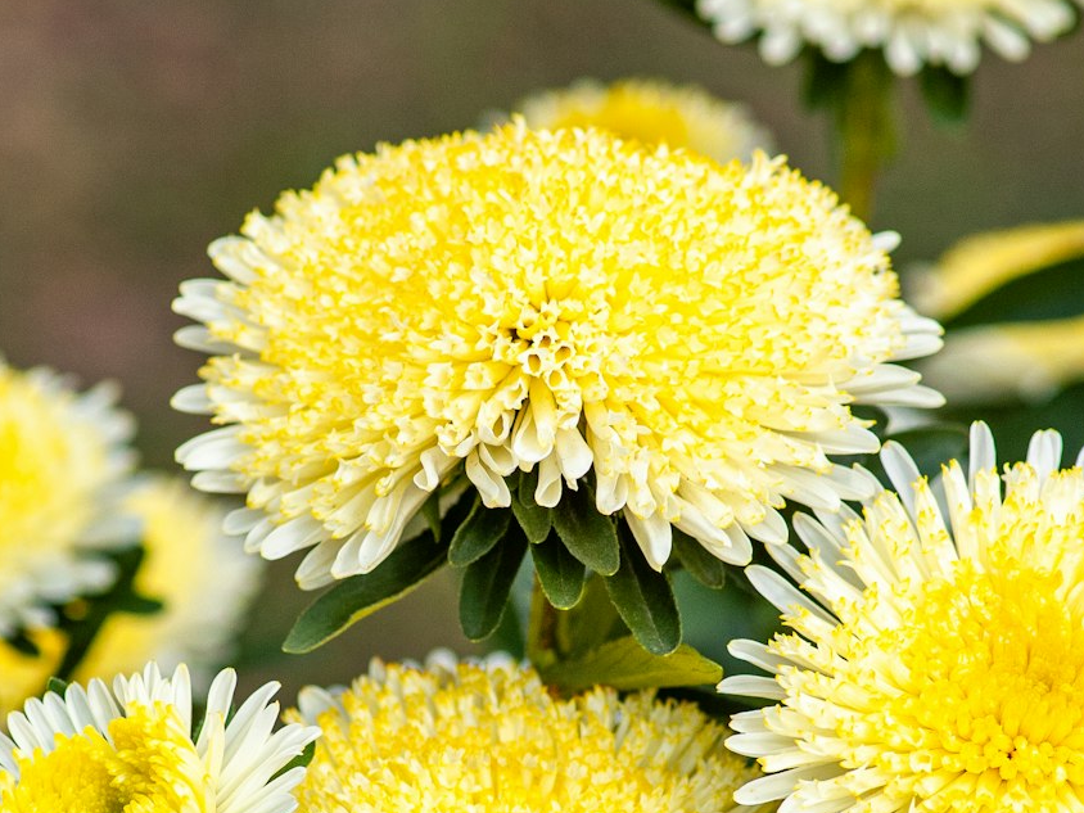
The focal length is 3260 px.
- Work out how far the chrysanthemum bloom seen at (540, 340) is from the camera's viewpoint. Answer in m. Just the number.
= 0.355
- How long is the chrysanthemum bloom seen at (540, 340) in actual size? Answer in m. Just the number.
= 0.084
